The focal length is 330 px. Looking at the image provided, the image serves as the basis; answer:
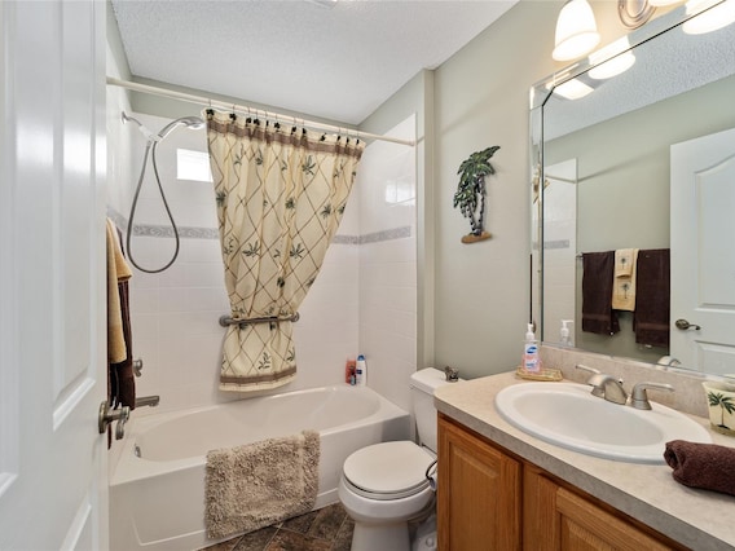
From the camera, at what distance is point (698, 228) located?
3.15 feet

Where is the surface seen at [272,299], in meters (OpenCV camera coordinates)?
(-0.60, 0.15, 2.11)

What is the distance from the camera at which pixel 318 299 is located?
2555 millimetres

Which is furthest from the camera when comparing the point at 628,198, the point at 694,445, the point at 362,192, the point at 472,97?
the point at 362,192

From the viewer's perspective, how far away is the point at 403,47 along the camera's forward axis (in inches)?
68.8

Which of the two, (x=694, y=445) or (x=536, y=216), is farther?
(x=536, y=216)

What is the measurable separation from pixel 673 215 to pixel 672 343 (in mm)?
388

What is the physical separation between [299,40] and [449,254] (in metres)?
1.35

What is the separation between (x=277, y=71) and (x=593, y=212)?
182 centimetres

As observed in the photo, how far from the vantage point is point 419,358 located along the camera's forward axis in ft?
6.58

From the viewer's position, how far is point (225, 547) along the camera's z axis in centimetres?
157

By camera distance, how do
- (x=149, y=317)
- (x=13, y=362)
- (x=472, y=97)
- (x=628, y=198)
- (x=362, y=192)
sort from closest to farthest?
(x=13, y=362)
(x=628, y=198)
(x=472, y=97)
(x=149, y=317)
(x=362, y=192)

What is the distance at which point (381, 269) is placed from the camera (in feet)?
7.88

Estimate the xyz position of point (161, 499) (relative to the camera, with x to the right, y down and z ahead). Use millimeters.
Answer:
(-912, 992, 1474)

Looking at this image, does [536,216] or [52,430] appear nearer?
[52,430]

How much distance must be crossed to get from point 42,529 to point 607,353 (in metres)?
1.46

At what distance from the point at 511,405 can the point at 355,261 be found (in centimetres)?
183

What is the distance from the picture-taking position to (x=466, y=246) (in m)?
1.77

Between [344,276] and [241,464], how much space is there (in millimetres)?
1441

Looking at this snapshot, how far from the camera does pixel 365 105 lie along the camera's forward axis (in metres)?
2.38

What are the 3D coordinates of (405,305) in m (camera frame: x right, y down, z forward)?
(0.24, 0.19, 2.13)

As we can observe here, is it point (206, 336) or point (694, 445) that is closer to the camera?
point (694, 445)

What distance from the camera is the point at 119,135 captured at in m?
1.64
